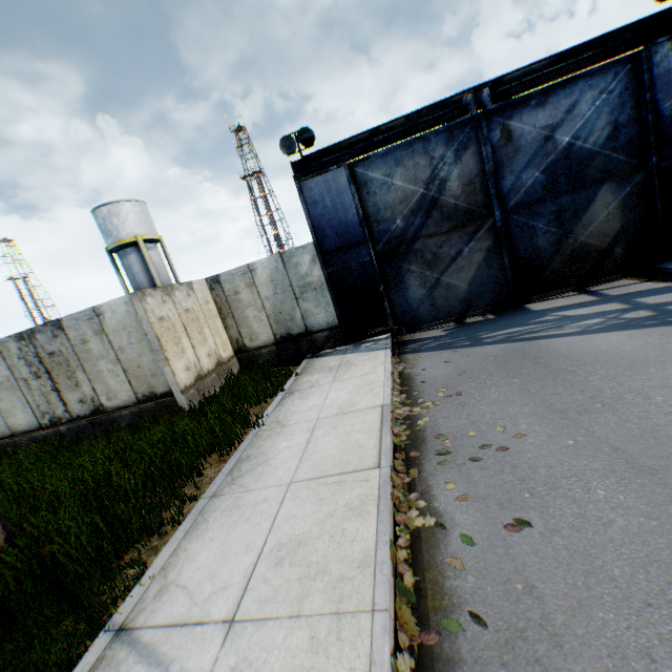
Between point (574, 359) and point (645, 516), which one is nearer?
point (645, 516)

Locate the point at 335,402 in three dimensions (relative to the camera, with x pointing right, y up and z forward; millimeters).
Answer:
(-11, -1419, 7152)

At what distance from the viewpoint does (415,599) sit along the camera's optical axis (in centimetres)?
298

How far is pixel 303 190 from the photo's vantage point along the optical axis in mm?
10508

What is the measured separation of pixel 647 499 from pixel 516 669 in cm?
207

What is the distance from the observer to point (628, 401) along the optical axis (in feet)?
15.1

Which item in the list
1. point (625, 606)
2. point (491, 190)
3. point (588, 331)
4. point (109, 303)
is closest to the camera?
point (625, 606)

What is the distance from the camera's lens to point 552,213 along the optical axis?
971 centimetres

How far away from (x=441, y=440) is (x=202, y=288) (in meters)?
9.48

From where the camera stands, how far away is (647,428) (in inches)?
159

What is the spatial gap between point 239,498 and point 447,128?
10.5 m

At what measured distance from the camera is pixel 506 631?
8.36 feet

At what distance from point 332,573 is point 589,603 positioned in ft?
6.89

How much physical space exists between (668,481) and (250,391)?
8340mm

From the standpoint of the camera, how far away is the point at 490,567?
9.98ft

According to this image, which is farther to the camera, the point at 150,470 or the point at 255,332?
the point at 255,332

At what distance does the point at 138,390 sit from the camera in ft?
31.1

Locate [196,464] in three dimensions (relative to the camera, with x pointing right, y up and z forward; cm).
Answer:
(-257, -237, 620)

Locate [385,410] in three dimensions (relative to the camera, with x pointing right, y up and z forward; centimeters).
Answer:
(91, -135, 613)

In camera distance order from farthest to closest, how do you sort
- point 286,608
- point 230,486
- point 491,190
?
1. point 491,190
2. point 230,486
3. point 286,608

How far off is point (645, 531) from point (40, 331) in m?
12.9

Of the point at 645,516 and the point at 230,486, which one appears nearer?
the point at 645,516

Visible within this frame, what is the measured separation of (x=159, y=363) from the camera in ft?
30.0
